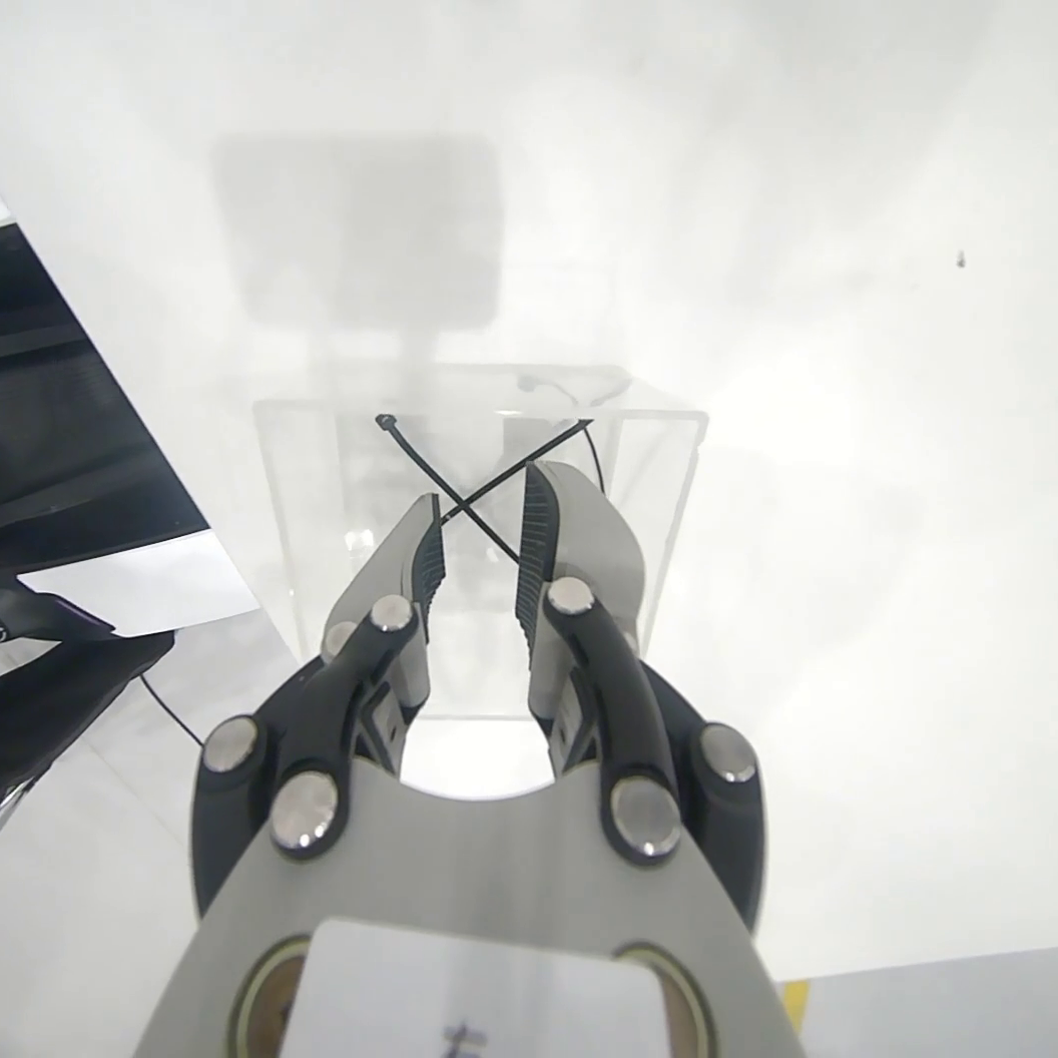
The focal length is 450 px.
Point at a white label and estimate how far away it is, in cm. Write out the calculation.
Position in the image: (380, 990)
Edge pixels: (299, 988), (659, 988)
Apparent size = 659 − 299 = 360 px
Real size ≈ 3.6 cm
Depth = focal length × real size ÷ apparent size = 450 × 3.6 ÷ 360 = 4.5 cm
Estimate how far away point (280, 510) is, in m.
0.15
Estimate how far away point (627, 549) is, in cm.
9.0
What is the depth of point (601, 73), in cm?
10.1
